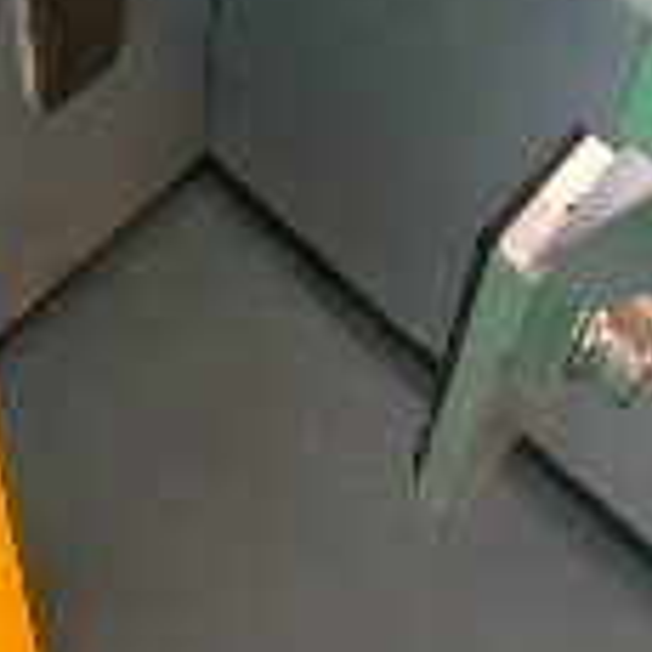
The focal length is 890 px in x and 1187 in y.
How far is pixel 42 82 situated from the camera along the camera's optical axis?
0.141 meters

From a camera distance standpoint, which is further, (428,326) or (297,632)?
(428,326)

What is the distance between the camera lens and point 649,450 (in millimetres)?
334

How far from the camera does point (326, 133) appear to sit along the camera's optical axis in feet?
1.274

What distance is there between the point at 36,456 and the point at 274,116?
0.508 feet

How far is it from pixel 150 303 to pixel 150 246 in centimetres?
2.6

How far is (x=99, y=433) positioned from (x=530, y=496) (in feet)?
0.544

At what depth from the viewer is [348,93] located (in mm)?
385

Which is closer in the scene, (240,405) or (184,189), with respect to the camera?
(240,405)

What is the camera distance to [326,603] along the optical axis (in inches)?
12.35

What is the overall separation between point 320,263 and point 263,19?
0.282ft

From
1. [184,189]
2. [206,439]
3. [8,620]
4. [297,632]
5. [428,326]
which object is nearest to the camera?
[8,620]

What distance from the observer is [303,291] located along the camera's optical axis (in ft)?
1.276

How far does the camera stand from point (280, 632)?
0.306 meters

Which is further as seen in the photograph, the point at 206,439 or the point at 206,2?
the point at 206,2

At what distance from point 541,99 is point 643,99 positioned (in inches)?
10.16

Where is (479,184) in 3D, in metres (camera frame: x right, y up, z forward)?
(0.058, 0.041, 0.362)

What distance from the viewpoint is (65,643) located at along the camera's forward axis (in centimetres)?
29.2

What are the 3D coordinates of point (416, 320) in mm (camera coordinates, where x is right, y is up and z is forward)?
(35, 1, 368)

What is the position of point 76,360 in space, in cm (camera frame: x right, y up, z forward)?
(-10.2, -1.0, 35.5)

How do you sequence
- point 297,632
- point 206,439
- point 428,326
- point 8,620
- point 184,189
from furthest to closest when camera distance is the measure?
point 184,189 → point 428,326 → point 206,439 → point 297,632 → point 8,620

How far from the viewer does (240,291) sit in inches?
15.14

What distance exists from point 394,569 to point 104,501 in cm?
10.8
